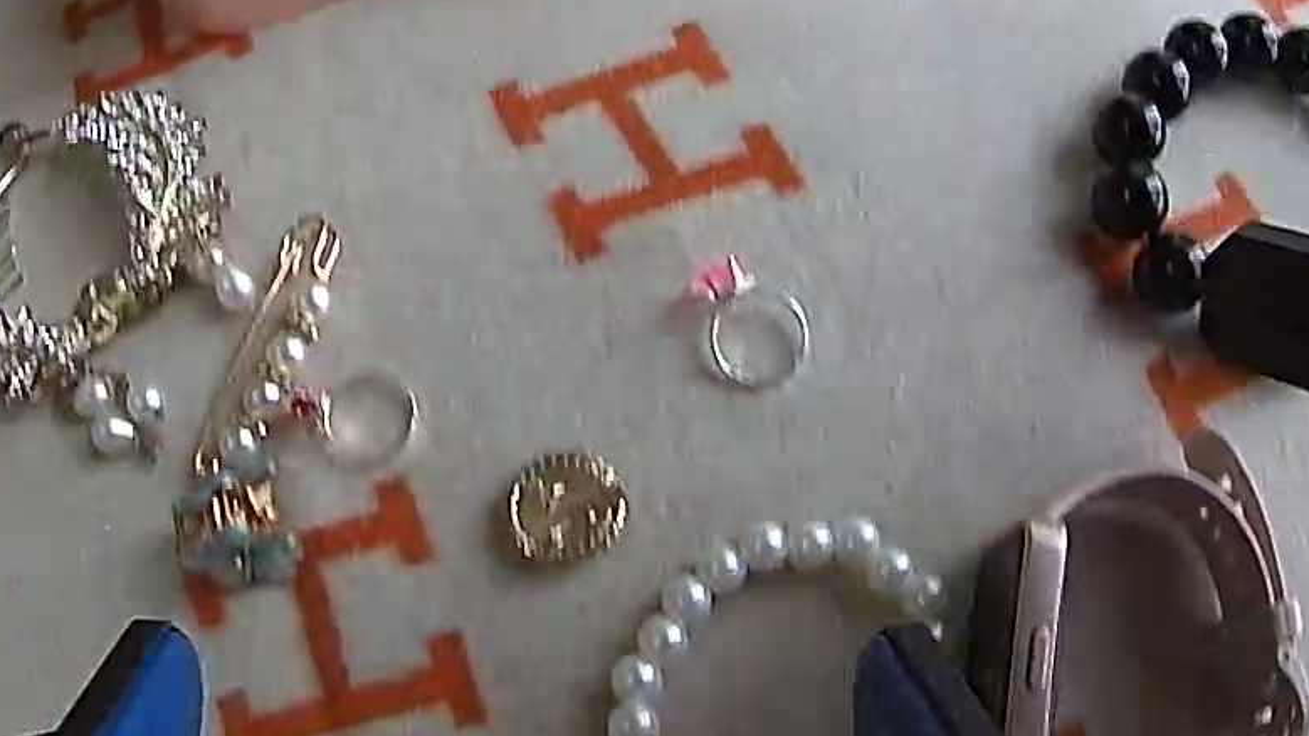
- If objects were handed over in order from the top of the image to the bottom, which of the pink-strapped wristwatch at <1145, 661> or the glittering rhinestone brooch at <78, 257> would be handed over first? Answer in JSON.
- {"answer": "the glittering rhinestone brooch"}
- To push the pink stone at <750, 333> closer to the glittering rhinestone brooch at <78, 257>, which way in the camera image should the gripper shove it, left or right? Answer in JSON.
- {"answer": "left"}
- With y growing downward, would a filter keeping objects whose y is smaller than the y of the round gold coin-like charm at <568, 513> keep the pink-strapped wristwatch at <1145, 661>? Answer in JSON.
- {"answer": "no"}
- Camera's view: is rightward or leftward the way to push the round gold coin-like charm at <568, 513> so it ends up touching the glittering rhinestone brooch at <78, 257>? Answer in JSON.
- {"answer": "leftward"}
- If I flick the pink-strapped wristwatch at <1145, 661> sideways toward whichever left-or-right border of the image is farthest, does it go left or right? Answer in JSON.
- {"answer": "left"}
